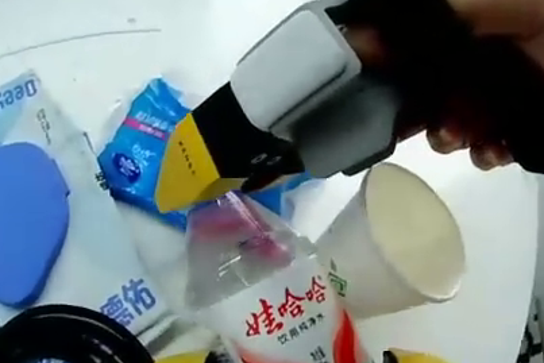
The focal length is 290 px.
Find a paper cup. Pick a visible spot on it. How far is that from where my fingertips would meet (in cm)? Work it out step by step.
Where the fingertips would meet: pixel (307, 329), depth: about 12.4 cm
Paper cup: pixel (390, 253), depth: about 10.1 cm
Ahead = object depth - fingertip depth = 10.1 - 12.4 = -2.3 cm
Right of the fingertips: about 3.1 cm
Down from the fingertips: about -3.8 cm
Distance = sqrt(ahead^2 + right^2 + down^2) = sqrt((-2.3)^2 + 3.1^2 + (-3.8)^2) = 5.4 cm
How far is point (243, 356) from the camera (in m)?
0.094
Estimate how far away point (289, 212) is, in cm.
19.7
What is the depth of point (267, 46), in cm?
6.1
